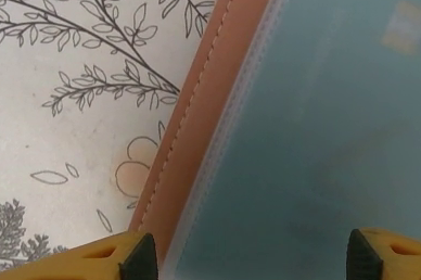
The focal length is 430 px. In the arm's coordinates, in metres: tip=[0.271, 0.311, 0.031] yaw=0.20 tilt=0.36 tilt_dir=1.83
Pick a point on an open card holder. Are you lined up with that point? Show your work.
Open card holder: pixel (260, 86)
Where the gripper would land: (252, 235)
Offset right in the picture ≈ 0.002 m
Offset up in the picture ≈ 0.035 m
Picture right, in the arm's axes = (cos(yaw), sin(yaw)) = (cos(0.20), sin(0.20)) = (0.980, 0.199)
Picture up, in the arm's axes = (-sin(yaw), cos(yaw)) = (-0.199, 0.980)
Move = offset right × picture right + offset up × picture up = 0.002 × (0.980, 0.199) + 0.035 × (-0.199, 0.980) = (-0.005, 0.035) m
New position = tip + move = (0.271, 0.311) + (-0.005, 0.035) = (0.266, 0.346) m
Length of the move = √((-0.005)² + 0.035²) = 0.035 m
Lined up (within 0.02 m)? 0.035 ≥ 0.02, so no
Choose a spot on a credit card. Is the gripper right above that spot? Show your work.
Credit card: pixel (368, 108)
Where the gripper would land: (252, 235)
Offset right in the picture ≈ 0.027 m
Offset up in the picture ≈ 0.030 m
Picture right, in the arm's axes = (cos(yaw), sin(yaw)) = (cos(0.20), sin(0.20)) = (0.980, 0.199)
Picture up, in the arm's axes = (-sin(yaw), cos(yaw)) = (-0.199, 0.980)
Move = offset right × picture right + offset up × picture up = 0.027 × (0.980, 0.199) + 0.030 × (-0.199, 0.980) = (0.020, 0.035) m
New position = tip + move = (0.271, 0.311) + (0.020, 0.035) = (0.291, 0.346) m
Length of the move = √(0.020² + 0.035²) = 0.040 m
Lined up (within 0.02 m)? 0.040 ≥ 0.02, so no
